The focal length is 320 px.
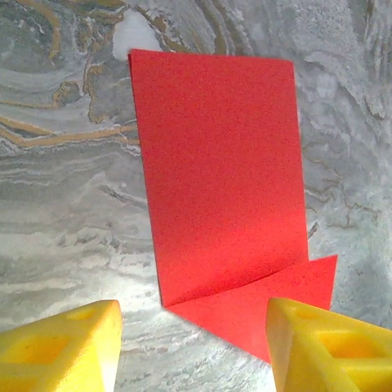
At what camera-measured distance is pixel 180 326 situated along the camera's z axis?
0.14m

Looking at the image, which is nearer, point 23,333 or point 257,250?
point 23,333

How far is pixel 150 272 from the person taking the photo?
12.6cm

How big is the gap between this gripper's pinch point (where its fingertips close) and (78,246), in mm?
44

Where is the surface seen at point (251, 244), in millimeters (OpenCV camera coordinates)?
(27, 24, 159)

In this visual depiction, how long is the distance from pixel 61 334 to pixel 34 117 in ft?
0.20

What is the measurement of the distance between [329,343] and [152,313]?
7.5 centimetres

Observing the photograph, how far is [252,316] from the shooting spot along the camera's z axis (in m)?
0.16

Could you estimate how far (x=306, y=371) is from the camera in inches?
2.51

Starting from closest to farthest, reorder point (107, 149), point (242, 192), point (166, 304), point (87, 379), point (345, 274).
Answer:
point (87, 379)
point (107, 149)
point (166, 304)
point (242, 192)
point (345, 274)

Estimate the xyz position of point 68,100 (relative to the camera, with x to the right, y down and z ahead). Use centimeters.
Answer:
(-4.0, -3.0, 10.0)

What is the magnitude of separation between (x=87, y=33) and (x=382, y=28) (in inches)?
9.39

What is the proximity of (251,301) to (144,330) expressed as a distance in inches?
2.37

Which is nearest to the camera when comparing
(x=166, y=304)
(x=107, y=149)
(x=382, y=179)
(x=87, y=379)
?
(x=87, y=379)

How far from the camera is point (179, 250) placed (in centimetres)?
13.3

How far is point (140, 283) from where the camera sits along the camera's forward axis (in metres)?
0.12

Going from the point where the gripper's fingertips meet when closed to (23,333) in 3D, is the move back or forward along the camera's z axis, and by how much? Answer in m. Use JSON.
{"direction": "back", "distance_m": 0.024}

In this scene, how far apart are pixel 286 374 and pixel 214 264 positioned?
0.07 metres

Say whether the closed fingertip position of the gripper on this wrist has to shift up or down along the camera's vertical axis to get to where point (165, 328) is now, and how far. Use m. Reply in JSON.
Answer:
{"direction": "down", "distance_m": 0.020}

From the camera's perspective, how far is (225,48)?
14.1 centimetres

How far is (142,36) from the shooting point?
0.11 meters

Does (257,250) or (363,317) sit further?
(363,317)

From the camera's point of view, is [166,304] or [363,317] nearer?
[166,304]

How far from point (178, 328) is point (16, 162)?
0.305 ft

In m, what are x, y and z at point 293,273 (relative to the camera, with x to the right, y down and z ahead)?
(0.057, 0.045, 0.189)

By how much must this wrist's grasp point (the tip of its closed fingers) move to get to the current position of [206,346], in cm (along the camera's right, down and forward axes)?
(0.6, 3.6, 5.7)

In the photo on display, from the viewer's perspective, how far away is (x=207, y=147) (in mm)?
139
